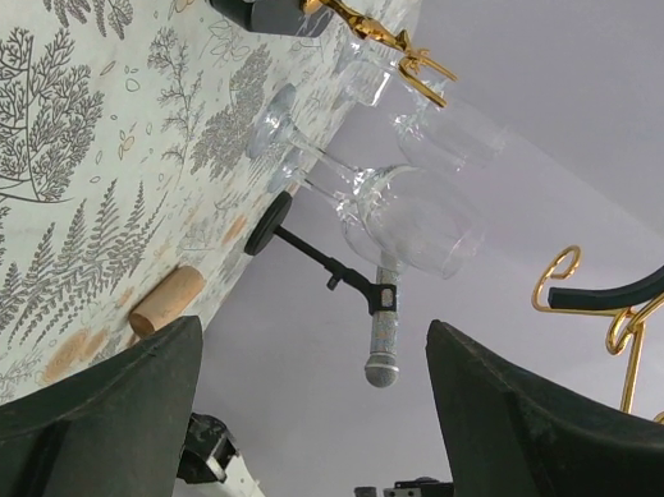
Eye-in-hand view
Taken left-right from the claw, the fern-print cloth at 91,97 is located 77 millimetres left.
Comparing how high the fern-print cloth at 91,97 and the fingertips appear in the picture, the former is higher.
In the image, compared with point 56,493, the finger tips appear higher.
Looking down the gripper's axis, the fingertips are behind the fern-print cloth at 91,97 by 71 millimetres.
